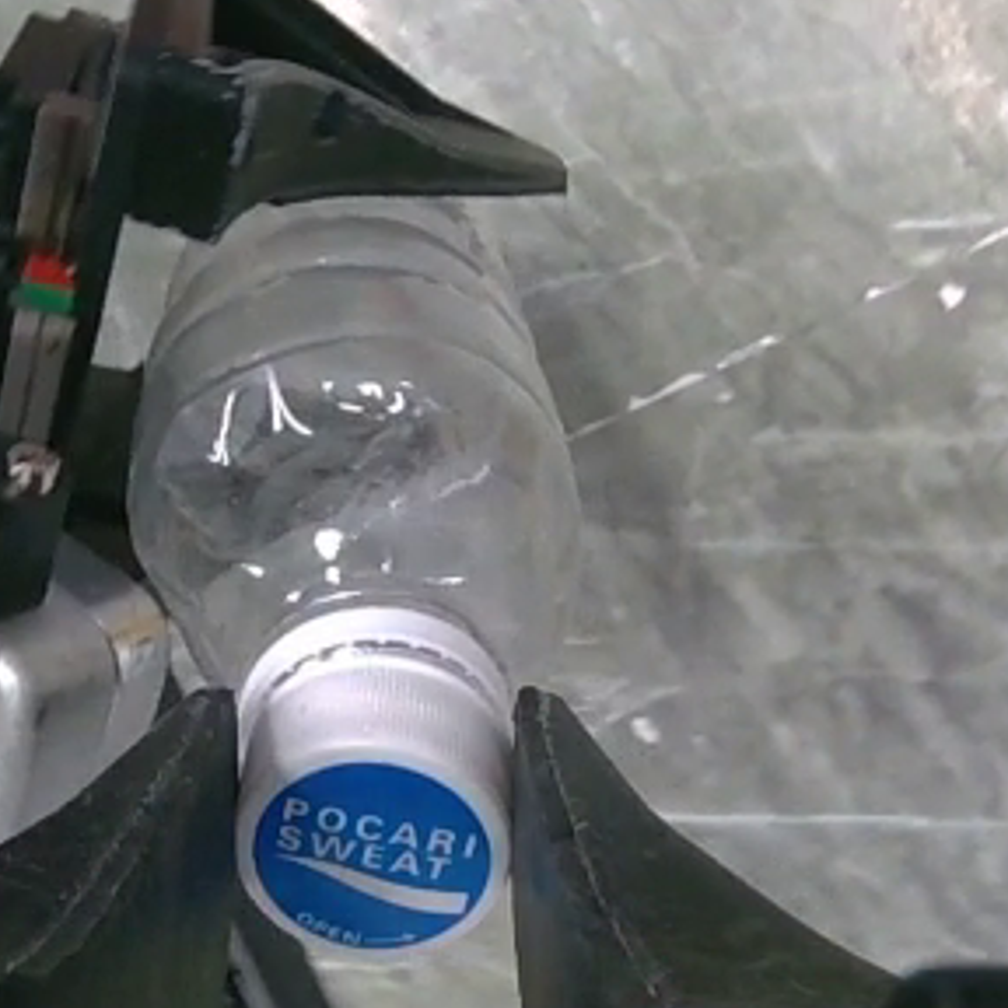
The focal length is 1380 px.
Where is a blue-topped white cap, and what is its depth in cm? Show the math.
Location: (376, 712)
Opposite edges: (374, 610), (374, 957)
Size in the image = 957 - 610 = 347 px
True size ≈ 3.5 cm
Distance from the camera = focal length * true size / size in the image = 1380 * 3.5 / 347 = 13.9 cm
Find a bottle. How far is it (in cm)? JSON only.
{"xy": [351, 474], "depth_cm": 17.8}
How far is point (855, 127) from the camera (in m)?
0.35
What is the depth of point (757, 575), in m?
0.37
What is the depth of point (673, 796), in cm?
39.4
